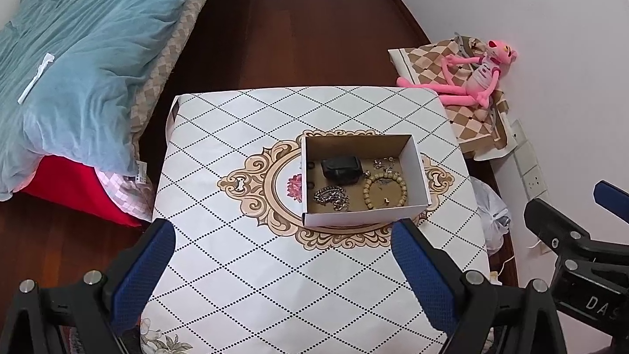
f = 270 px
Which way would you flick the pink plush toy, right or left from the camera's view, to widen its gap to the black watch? Right.
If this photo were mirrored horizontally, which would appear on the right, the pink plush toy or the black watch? The black watch.
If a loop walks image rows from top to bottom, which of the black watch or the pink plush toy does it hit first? The pink plush toy.
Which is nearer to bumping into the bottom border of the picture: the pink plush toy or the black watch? The black watch.
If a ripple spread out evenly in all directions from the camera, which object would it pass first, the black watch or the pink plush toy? The black watch.
